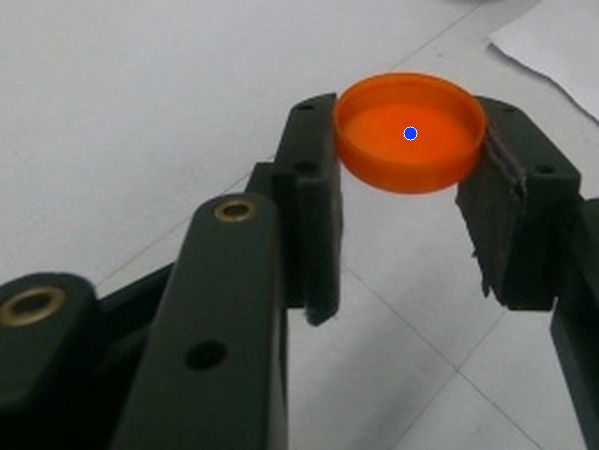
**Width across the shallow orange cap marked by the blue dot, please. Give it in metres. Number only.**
0.030

